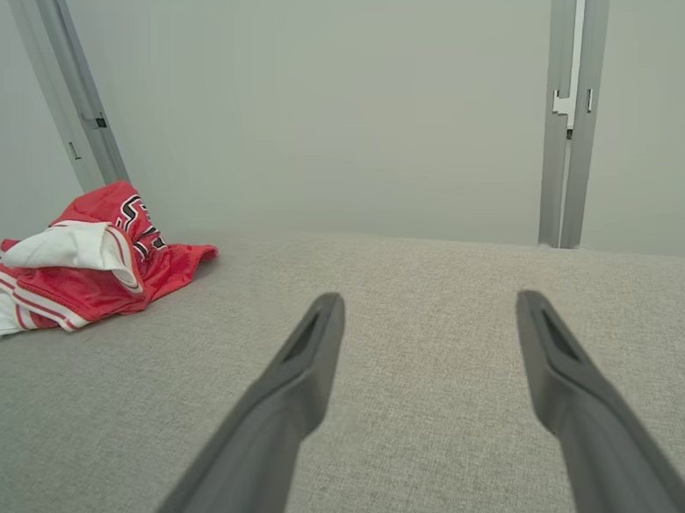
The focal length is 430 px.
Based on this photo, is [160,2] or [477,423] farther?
[160,2]

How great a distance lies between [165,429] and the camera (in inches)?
12.02

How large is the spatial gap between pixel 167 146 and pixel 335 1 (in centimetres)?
50.9

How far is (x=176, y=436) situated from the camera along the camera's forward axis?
29.7 cm

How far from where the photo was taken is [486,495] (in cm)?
21.2

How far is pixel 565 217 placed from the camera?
2.337 feet

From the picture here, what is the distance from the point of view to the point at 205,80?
2.999 feet

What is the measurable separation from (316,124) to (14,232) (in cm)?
60.4

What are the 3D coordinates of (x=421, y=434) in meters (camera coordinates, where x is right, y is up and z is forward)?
(0.047, -0.107, 0.252)

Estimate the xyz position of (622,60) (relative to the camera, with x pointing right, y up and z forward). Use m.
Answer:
(0.407, 0.289, 0.580)

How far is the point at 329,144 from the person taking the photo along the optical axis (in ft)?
2.799

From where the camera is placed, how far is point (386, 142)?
79.9 centimetres

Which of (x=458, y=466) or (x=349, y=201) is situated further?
(x=349, y=201)

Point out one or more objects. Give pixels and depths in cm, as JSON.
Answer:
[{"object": "garment", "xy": [64, 261], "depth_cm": 44.4}]

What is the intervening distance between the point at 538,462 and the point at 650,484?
0.637 feet

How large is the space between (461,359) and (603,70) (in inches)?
21.68

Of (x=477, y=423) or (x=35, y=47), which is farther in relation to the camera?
(x=35, y=47)

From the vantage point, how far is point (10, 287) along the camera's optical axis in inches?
19.09
